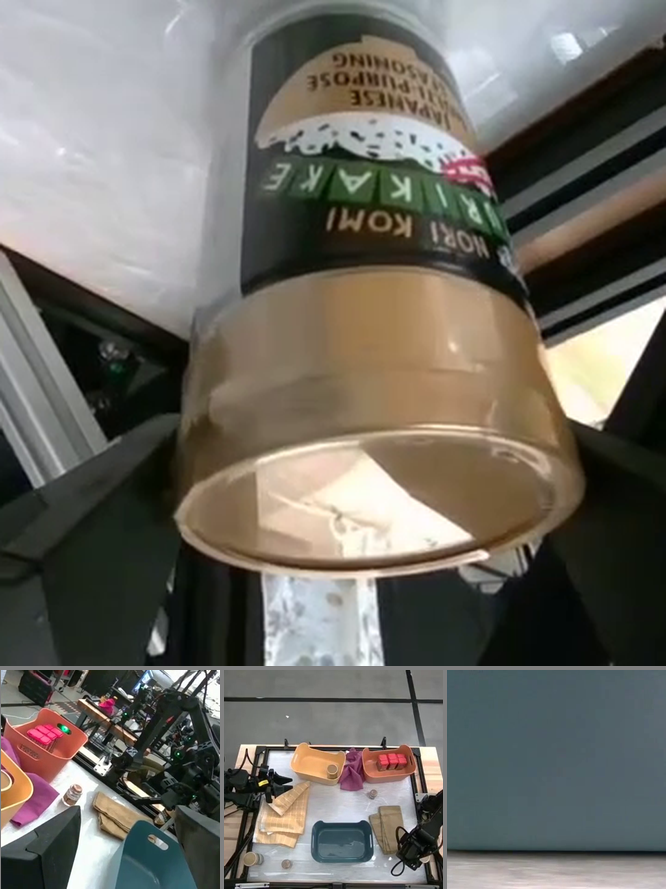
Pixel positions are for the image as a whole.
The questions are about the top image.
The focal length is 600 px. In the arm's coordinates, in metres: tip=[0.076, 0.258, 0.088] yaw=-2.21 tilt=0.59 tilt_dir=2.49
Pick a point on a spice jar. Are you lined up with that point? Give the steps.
Spice jar: pixel (367, 278)
Where the gripper would land: (366, 437)
Offset right in the picture ≈ -0.002 m
Offset up in the picture ≈ 0.037 m
Picture right, in the arm's axes = (cos(yaw), sin(yaw)) = (cos(-2.21), sin(-2.21)) = (-0.597, -0.803)
Picture up, in the arm's axes = (-sin(yaw), cos(yaw)) = (0.803, -0.597)
Move = offset right × picture right + offset up × picture up = -0.002 × (-0.597, -0.803) + 0.037 × (0.803, -0.597) = (0.031, -0.020) m
Target = tip + move = (0.076, 0.258) + (0.031, -0.020) = (0.107, 0.238) m
Distance to move = √(0.031² + (-0.020)²) = 0.037 m
Lined up (within 0.02 m)? 0.037 ≥ 0.02, so no
